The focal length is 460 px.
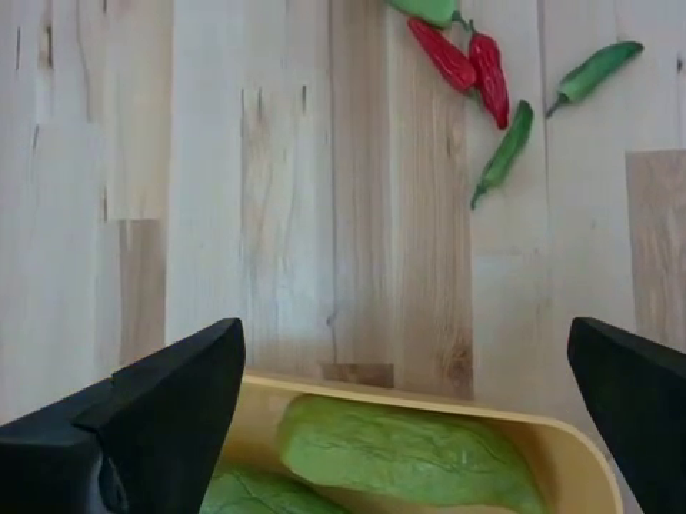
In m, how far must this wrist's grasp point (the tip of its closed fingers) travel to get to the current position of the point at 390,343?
0.152

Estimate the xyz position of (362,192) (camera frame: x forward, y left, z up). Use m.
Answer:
(0.268, -0.011, 0.037)

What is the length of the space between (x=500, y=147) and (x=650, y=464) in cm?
20.2

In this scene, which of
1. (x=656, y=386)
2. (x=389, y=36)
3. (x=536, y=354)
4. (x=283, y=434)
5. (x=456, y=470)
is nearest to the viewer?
(x=656, y=386)

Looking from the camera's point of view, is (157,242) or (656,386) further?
(157,242)

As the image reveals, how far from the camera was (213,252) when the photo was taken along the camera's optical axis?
275 mm

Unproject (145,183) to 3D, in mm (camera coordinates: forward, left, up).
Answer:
(284, 119, 44)

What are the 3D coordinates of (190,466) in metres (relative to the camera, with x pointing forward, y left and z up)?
(0.083, 0.027, -0.037)

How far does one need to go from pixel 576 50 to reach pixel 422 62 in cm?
8.9

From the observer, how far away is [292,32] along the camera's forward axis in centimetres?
28.2

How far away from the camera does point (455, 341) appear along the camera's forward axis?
0.253 metres

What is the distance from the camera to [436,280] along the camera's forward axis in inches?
10.14

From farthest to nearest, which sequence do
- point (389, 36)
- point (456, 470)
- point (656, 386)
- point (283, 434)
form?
point (389, 36), point (283, 434), point (456, 470), point (656, 386)

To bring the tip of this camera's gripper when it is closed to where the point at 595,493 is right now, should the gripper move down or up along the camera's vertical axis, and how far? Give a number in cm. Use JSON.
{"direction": "down", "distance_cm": 7.3}

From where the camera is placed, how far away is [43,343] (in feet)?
0.924

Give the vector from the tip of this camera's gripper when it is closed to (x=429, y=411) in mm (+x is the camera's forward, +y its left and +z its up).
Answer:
(107, -25, -53)

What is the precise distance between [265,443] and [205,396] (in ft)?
0.586

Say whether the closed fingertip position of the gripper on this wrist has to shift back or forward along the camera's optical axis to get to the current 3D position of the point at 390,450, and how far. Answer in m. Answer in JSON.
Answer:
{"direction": "forward", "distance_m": 0.101}

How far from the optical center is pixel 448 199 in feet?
0.857

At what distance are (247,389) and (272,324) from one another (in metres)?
0.037

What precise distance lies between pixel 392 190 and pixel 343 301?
0.069 metres

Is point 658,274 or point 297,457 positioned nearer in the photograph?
point 297,457

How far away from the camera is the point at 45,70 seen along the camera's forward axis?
29.9 cm

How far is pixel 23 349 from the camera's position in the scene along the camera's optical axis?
0.283m

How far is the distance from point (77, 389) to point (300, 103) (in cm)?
21.3

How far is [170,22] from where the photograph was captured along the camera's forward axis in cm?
29.2

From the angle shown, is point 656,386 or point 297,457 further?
point 297,457
